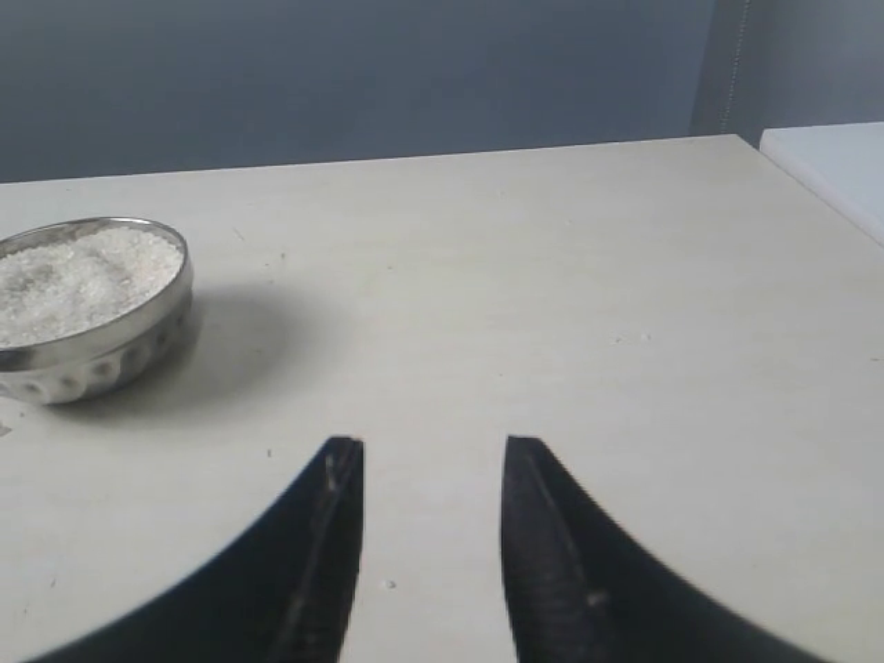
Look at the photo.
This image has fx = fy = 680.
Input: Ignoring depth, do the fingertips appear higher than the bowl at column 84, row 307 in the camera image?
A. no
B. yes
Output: A
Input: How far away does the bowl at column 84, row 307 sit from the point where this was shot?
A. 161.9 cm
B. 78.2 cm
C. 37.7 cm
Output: C
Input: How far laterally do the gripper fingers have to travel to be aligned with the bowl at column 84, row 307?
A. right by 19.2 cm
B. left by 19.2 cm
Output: B
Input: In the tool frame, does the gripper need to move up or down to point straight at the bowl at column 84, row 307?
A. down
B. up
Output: A
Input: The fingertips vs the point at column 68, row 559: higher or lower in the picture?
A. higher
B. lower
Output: A
